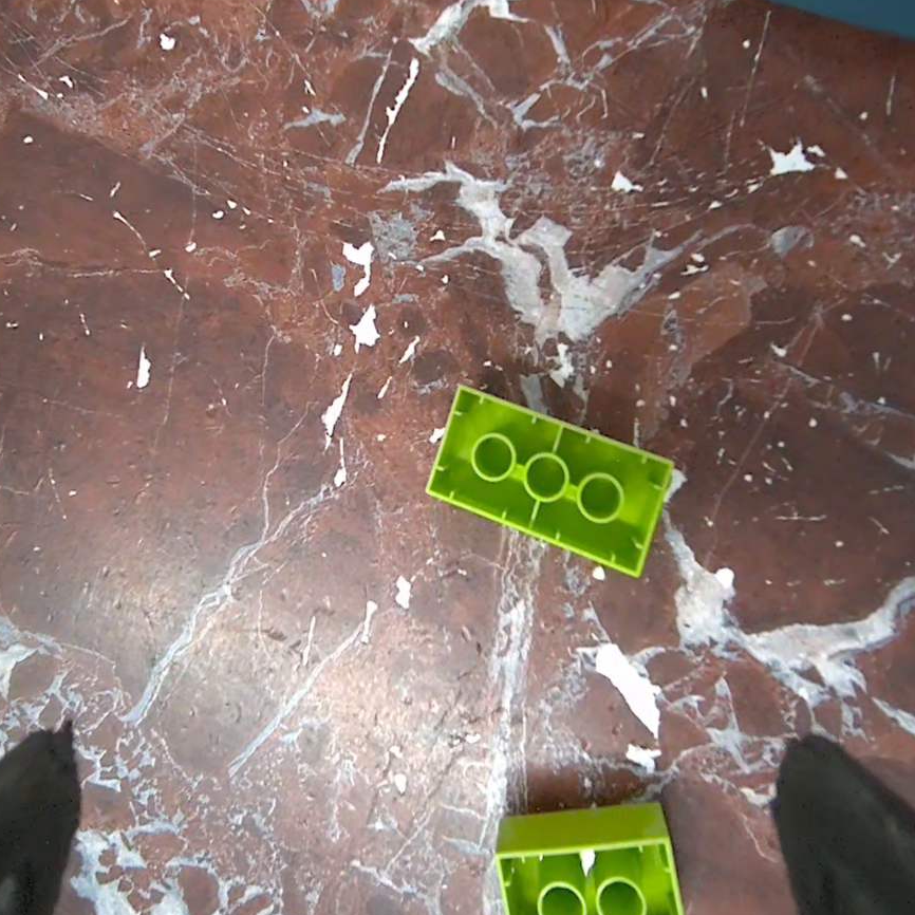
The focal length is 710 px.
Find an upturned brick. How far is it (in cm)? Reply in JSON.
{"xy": [592, 894], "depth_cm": 19.7}
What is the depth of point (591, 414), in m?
0.23
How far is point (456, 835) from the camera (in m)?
0.22
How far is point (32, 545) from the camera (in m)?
0.26
